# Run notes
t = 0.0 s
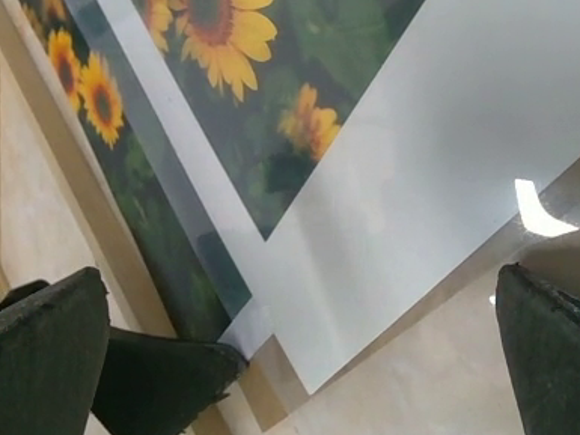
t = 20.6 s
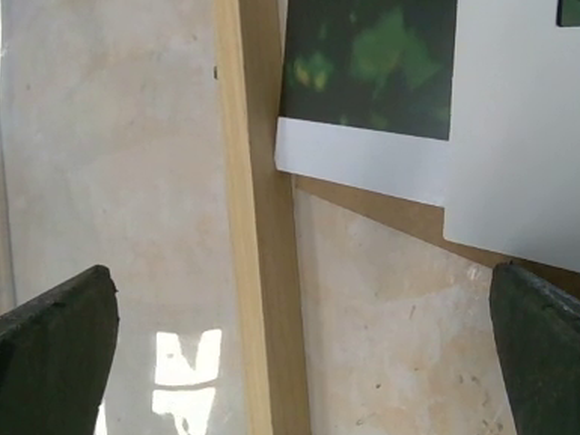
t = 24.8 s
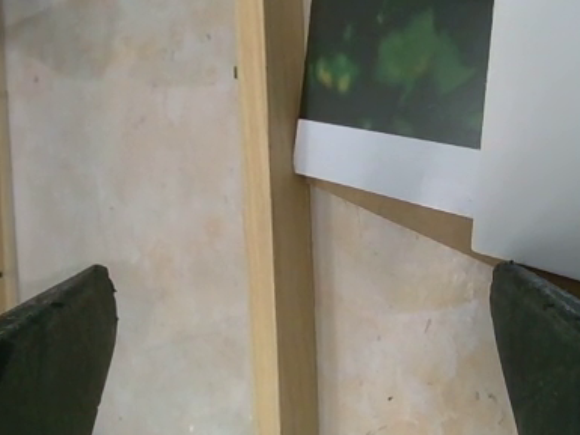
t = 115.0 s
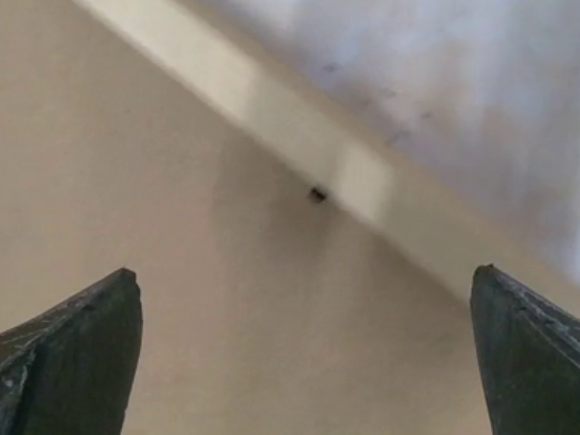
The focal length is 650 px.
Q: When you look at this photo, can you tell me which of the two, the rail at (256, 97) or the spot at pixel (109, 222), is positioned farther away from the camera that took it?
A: The spot at pixel (109, 222).
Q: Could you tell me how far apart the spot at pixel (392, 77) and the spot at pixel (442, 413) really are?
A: 9.5cm.
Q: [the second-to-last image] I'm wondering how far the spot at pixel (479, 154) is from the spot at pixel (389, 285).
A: 4.8cm.
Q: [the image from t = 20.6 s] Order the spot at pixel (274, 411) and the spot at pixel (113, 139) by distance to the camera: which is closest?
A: The spot at pixel (274, 411).
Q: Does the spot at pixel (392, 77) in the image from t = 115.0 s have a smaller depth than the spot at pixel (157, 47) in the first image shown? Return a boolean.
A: True
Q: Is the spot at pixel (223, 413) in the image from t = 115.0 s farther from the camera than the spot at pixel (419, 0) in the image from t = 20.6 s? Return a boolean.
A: True
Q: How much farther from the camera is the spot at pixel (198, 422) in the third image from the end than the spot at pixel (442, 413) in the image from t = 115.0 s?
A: 9.0cm.
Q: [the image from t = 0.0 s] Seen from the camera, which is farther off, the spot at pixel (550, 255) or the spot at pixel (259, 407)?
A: The spot at pixel (259, 407).
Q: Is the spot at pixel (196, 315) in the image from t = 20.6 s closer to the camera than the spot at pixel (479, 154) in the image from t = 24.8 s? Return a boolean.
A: False
